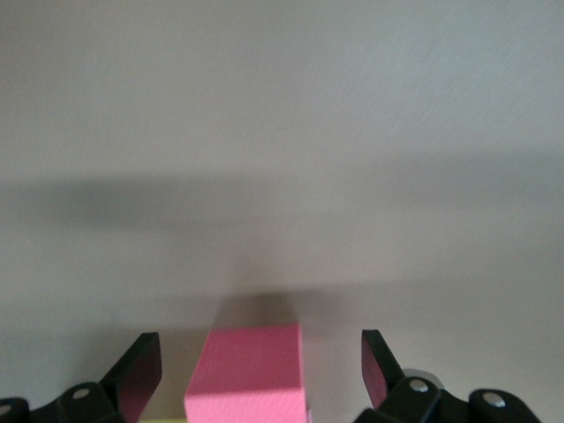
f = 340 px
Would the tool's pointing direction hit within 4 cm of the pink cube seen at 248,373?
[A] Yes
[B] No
A
